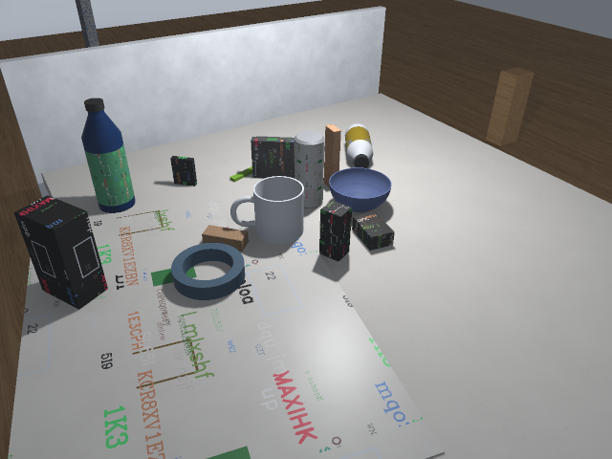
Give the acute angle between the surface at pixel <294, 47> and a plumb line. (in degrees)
0°.
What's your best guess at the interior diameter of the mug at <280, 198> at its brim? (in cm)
7.7 centimeters.
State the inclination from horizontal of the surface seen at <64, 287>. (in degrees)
90°.
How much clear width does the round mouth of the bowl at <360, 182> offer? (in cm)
10.9 centimeters.
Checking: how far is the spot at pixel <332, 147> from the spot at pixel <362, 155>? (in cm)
10.4 centimeters.
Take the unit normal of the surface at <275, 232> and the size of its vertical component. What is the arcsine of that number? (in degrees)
0°.
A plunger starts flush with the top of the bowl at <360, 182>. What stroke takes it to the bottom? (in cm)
4.7 centimeters.
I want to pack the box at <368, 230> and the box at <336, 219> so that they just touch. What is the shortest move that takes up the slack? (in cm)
3.4 centimeters.
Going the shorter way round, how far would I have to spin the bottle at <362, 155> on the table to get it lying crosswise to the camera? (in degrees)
89°.
